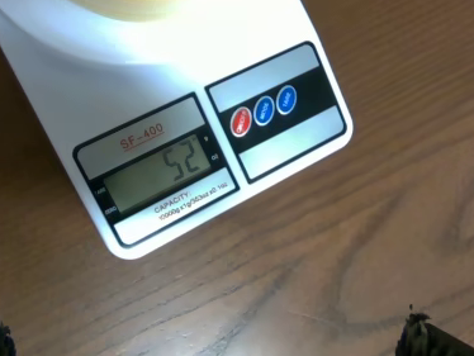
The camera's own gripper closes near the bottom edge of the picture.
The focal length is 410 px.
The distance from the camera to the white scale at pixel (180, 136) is 207 mm.
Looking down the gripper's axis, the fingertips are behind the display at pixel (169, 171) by 121 mm.
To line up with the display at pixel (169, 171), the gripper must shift left.
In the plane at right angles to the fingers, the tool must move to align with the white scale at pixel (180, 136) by 14 mm left and 10 mm up.
